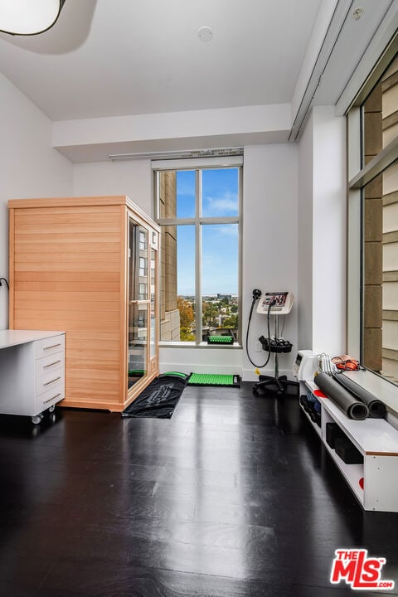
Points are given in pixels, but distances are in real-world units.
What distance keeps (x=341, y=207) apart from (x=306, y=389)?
1860 millimetres

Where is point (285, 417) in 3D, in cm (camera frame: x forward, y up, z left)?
(266, -112, -81)

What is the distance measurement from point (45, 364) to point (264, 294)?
2.59 meters

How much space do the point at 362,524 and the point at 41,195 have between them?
13.8 feet

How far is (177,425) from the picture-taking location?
2.46 meters

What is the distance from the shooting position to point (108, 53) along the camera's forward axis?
106 inches

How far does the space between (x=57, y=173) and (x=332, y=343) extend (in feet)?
13.2

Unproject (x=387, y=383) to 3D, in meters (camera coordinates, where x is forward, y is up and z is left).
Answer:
(2.21, -0.66, -1.47)

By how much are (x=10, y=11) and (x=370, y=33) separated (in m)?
2.52

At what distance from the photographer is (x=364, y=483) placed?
152 centimetres

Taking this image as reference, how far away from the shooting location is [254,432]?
7.71 ft

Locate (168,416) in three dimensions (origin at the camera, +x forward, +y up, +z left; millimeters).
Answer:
(2631, -1094, 280)

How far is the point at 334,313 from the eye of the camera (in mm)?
2928

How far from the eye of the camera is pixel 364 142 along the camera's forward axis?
271cm

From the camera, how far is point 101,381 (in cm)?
281

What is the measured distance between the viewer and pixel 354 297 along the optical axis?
281 centimetres

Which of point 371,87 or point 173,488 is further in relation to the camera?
point 371,87

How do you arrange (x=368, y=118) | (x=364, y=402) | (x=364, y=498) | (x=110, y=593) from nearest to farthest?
(x=110, y=593), (x=364, y=498), (x=364, y=402), (x=368, y=118)

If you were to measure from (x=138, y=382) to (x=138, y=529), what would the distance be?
6.36ft

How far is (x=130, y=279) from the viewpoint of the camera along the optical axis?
116 inches

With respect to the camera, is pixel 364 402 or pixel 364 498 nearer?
pixel 364 498

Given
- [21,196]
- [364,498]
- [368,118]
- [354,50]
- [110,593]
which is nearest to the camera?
[110,593]

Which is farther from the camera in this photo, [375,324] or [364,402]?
[375,324]
